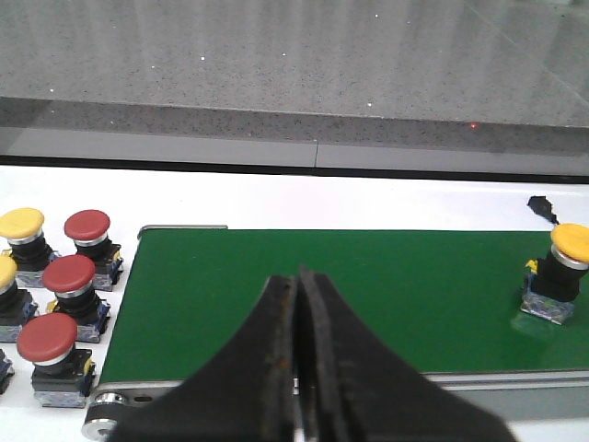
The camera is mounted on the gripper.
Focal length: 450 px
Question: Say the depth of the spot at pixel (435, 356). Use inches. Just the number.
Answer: 12.9

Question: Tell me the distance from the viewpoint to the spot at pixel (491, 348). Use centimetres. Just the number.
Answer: 33.7

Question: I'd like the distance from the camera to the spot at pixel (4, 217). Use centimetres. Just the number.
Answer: 40.1

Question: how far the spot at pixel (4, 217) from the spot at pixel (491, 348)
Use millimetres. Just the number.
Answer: 417

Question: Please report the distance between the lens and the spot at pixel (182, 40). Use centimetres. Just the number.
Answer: 71.4

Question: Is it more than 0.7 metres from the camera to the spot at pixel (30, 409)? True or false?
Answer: false

